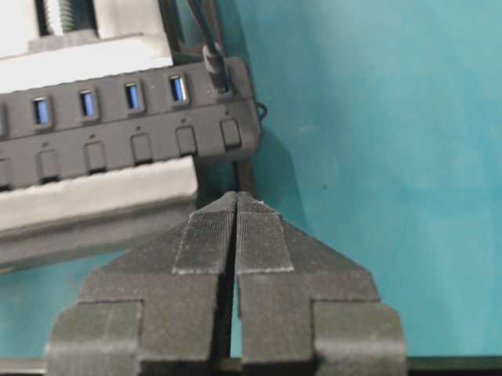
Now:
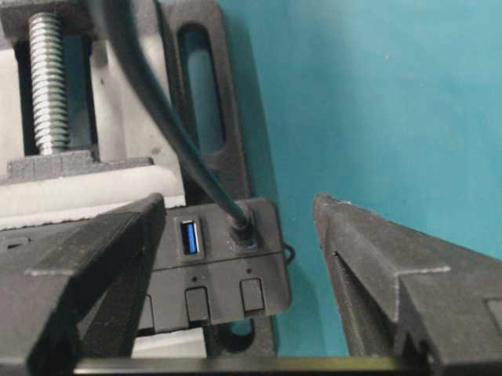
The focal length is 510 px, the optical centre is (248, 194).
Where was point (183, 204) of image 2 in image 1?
[171, 64]
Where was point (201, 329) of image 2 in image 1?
[191, 158]
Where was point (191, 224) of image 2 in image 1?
[178, 79]
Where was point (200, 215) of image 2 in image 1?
[185, 72]
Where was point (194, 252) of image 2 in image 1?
[182, 100]
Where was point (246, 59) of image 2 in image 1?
out of view
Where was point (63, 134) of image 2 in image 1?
[71, 21]
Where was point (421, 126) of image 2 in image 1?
[374, 18]
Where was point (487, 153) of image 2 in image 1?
[433, 37]
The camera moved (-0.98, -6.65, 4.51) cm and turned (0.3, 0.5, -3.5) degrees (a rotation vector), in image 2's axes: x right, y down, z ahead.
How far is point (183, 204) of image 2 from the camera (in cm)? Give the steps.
In image 1: (171, 64)
Lens distortion: small
Without the rotation = (171, 64) rotated by (-0.3, -0.5, 3.5) degrees = (175, 62)
Disparity in y = 62 - 204 = -142 px
Pixels from centre = 62 - 194 = -132 px
Depth = (focal length * move down - pixels from centre * move ahead) / disparity = (510 * (-6.65) - (-132) * 4.51) / (-142) = (-3391.5 - (-595.32)) / (-142) = -2796.18 / (-142) = 19.7 cm
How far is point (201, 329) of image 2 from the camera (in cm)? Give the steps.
In image 1: (191, 158)
Lens distortion: small
Without the rotation = (191, 158) rotated by (-0.3, -0.5, 3.5) degrees = (189, 157)
Disparity in y = 157 - 329 = -172 px
Pixels from centre = 157 - 194 = -37 px
Depth = (focal length * move down - pixels from centre * move ahead) / disparity = (510 * (-6.65) - (-37) * 4.51) / (-172) = (-3391.5 - (-166.87)) / (-172) = -3224.63 / (-172) = 18.7 cm
